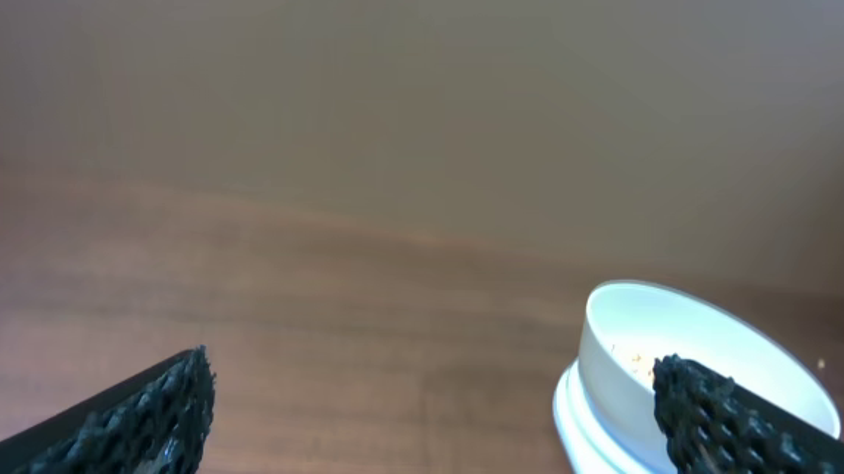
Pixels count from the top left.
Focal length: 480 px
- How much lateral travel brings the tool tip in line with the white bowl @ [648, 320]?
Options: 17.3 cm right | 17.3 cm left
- 17.3 cm right
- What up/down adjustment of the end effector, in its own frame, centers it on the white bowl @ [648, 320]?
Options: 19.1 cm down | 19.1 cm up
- 19.1 cm down
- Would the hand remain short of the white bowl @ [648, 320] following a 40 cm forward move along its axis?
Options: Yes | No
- No
